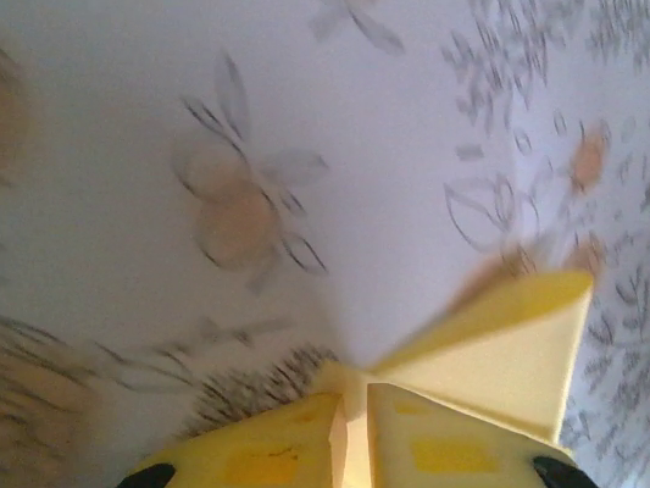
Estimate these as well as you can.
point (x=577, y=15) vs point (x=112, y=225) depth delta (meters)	0.046
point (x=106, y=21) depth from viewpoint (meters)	0.055
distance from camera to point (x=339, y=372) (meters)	0.092
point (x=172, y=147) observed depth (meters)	0.063
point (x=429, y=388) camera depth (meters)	0.106
